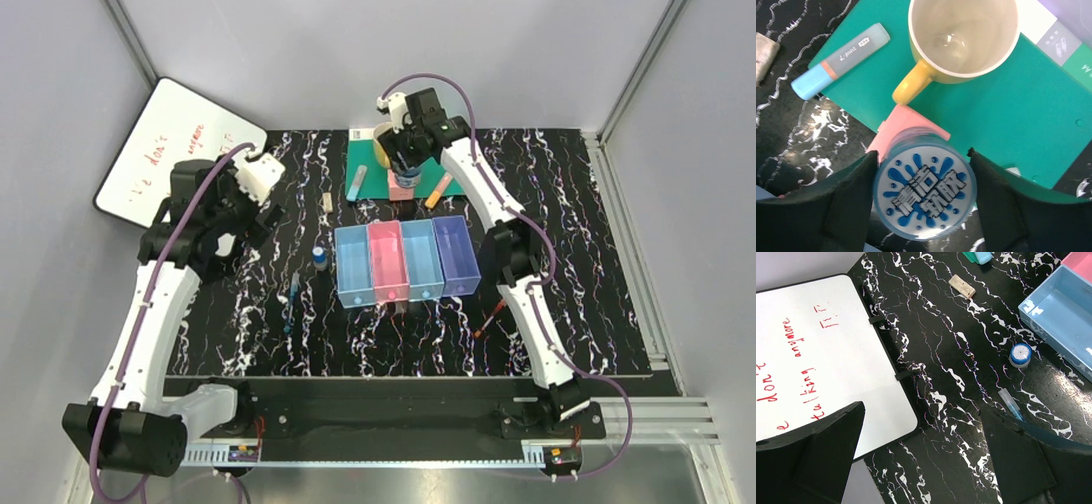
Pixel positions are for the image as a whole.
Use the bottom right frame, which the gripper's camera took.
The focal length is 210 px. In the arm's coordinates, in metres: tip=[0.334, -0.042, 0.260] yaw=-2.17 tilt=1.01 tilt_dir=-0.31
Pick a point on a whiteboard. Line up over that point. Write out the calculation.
Whiteboard: pixel (819, 357)
Going straight down, the gripper lands at: (979, 401)
Offset right in the image ≈ -0.294 m
Offset up in the image ≈ 0.083 m
Image right, in the arm's axes = (cos(yaw), sin(yaw)) = (cos(-2.17), sin(-2.17)) = (-0.564, -0.826)
Image up, in the arm's axes = (-sin(yaw), cos(yaw)) = (0.826, -0.564)
Move = offset right · image right + offset up · image up = -0.294 · (-0.564, -0.826) + 0.083 · (0.826, -0.564) = (0.234, 0.196) m
New position = tip + move = (0.334, -0.042) + (0.234, 0.196) = (0.568, 0.154) m
Length of the move = √(0.234² + 0.196²) = 0.305 m
Lined up already (within 0.02 m)? 0.305 ≥ 0.02, so no
